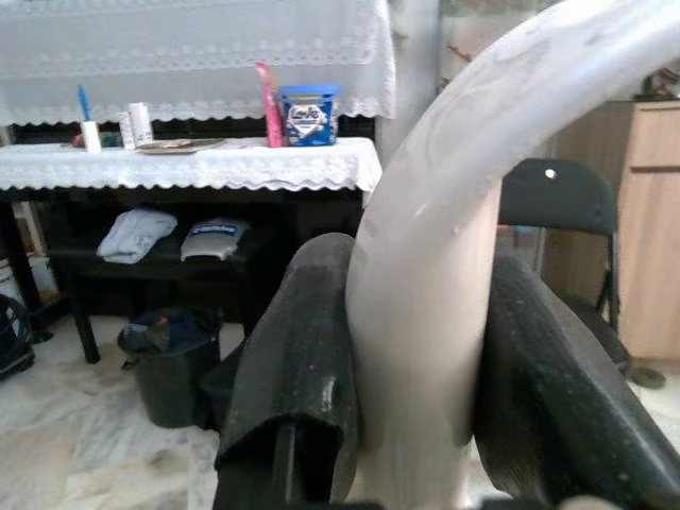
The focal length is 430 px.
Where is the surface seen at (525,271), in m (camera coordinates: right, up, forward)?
(0.031, -0.004, 0.073)

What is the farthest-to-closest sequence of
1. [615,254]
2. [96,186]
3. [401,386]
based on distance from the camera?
[96,186] → [615,254] → [401,386]

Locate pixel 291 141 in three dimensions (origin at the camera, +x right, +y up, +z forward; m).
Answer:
(-0.139, 0.308, 1.226)

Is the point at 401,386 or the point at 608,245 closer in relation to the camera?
the point at 401,386

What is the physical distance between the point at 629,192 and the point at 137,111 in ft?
4.68

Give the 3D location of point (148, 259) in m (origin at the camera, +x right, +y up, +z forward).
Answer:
(-0.550, -0.029, 1.226)

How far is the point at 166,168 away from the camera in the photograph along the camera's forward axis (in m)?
1.23

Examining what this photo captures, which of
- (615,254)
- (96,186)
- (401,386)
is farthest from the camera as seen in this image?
(96,186)

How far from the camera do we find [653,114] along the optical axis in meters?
1.08

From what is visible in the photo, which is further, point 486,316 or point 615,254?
point 615,254

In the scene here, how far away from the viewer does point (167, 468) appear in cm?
103.6

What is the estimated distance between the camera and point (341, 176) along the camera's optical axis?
1150 millimetres

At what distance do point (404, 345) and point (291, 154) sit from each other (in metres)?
1.14

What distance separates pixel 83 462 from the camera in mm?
1060

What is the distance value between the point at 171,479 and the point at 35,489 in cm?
31.1

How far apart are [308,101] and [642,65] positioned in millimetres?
1182

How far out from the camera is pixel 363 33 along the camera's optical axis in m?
1.27

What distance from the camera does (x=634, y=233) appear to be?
3.799ft

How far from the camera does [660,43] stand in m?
0.06

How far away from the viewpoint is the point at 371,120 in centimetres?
137.1

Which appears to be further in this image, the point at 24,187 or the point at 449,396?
the point at 24,187

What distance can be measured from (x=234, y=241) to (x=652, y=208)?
1.14m

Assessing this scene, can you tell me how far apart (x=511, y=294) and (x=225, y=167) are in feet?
3.95
